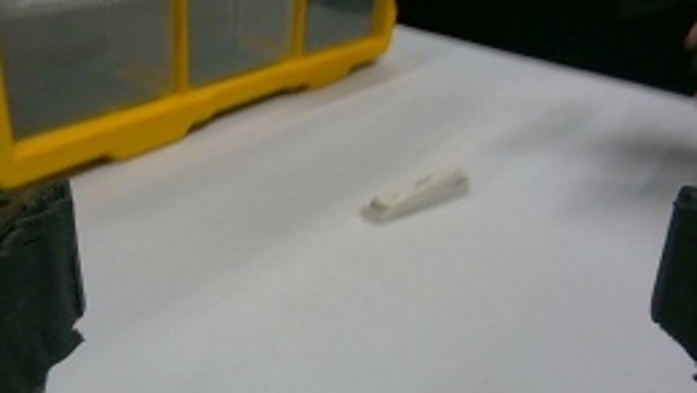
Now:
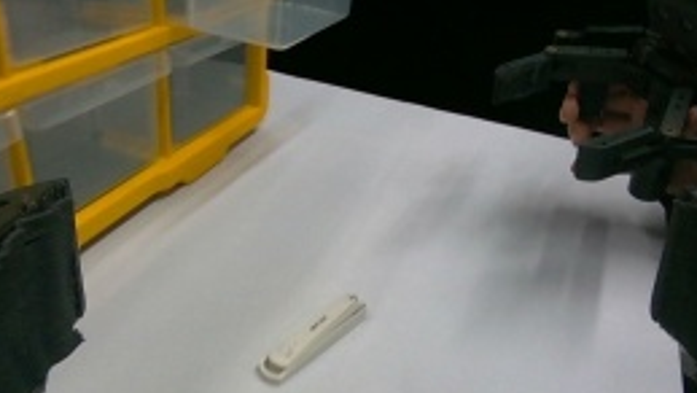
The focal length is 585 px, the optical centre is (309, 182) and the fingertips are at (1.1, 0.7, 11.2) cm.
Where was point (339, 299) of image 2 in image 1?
[446, 168]
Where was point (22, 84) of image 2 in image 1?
out of view
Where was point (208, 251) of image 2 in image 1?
[325, 133]
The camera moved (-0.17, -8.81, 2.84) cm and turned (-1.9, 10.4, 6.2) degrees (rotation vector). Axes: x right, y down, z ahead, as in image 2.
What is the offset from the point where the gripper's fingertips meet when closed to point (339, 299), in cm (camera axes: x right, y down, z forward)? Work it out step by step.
Same point in image 1: (446, 168)
Lens distortion: small
Without the rotation = (446, 168) rotated by (1.9, -10.4, -6.2) degrees = (334, 140)
Parallax in y = 140 - 299 = -159 px
Pixels from centre = 140 - 182 = -42 px
Depth = (focal length * move down - pixels from centre * move ahead) / parallax = (585 * (-8.81) - (-42) * 2.84) / (-159) = (-5153.85 - (-119.28)) / (-159) = -5034.57 / (-159) = 31.7 cm
Right of the camera = (x - centre x) * depth / focal length = (339 - 309) * 31.7 / 585 = 1.6 cm
Down from the camera = (y - centre y) * depth / focal length = (299 - 182) * 31.7 / 585 = 6.3 cm
From the fingertips = (right, down, depth) - fingertips = (1.6, 6.3, 31.7) - (1.1, 0.7, 11.2) = (0.5, 5.6, 20.5) cm
If I closed now, would that point be between the fingertips? no
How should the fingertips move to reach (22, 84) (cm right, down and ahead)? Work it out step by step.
Same point in image 1: out of view, so can't triangulate
Depth: about 28.2 cm
Right of the camera = (x - centre x) * depth / focal length = (22 - 309) * 28.2 / 585 = -13.8 cm
Down from the camera = (y - centre y) * depth / focal length = (84 - 182) * 28.2 / 585 = -4.7 cm
From the fingertips = (right, down, depth) - fingertips = (-13.8, -4.7, 28.2) - (1.1, 0.7, 11.2) = (-14.9, -5.4, 17.0) cm
If I closed now, would that point be between the fingertips? no
